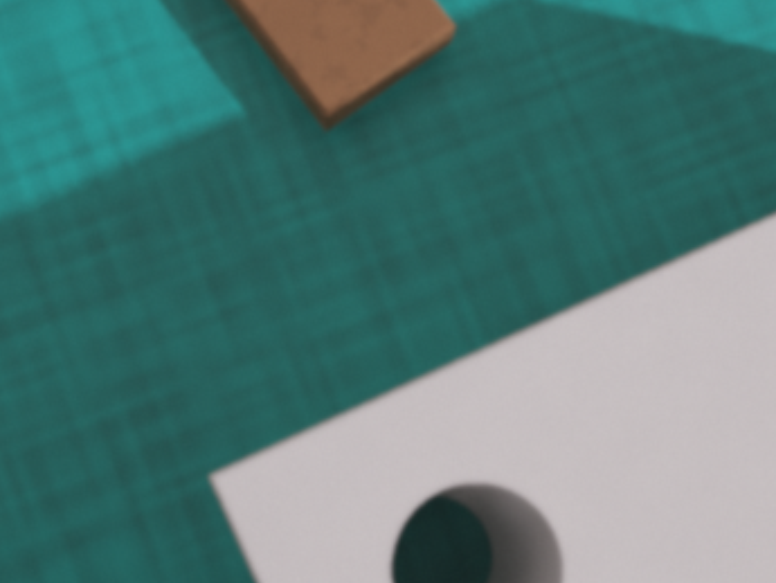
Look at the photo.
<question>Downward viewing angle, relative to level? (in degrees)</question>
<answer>79 degrees</answer>
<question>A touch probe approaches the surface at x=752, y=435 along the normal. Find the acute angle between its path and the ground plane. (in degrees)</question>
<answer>90 degrees</answer>
